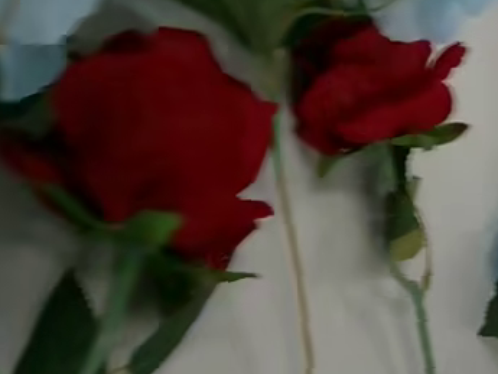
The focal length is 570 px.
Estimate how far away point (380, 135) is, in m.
0.263
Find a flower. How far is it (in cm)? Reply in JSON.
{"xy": [350, 83], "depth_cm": 25.4}
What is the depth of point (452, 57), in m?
0.268
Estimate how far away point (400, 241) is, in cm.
29.3
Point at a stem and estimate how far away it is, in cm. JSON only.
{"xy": [305, 318], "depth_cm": 27.8}
